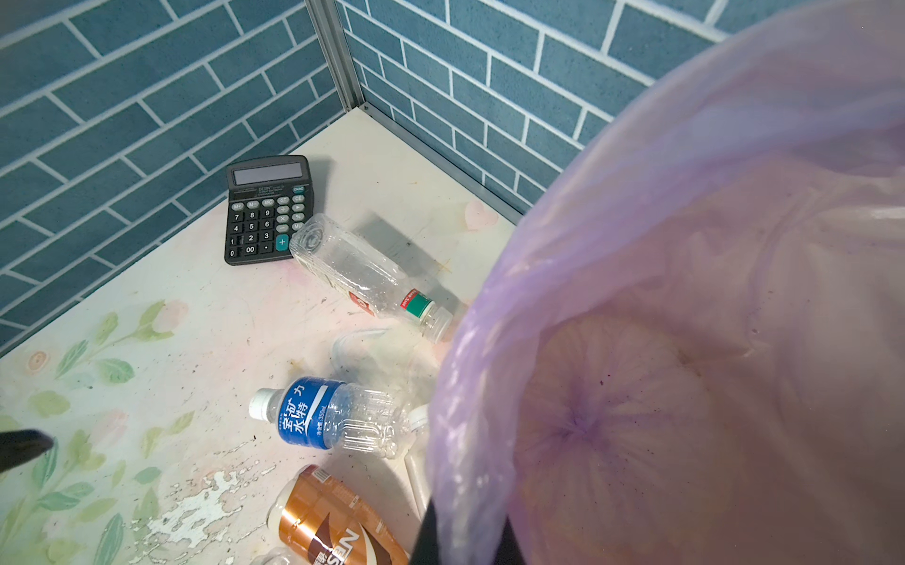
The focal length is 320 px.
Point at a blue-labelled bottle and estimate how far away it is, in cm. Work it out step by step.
Location: (325, 415)
Edge pixels: (251, 402), (408, 428)
Size in the image = √((408 − 251)² + (428 − 402)²) = 159 px
Actual size ≈ 16.5 cm
Distance = focal length × actual size / size in the image = 320 × 16.5 / 159 = 33.2 cm
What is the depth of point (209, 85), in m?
0.445
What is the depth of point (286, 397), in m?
0.313
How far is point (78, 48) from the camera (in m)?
0.345
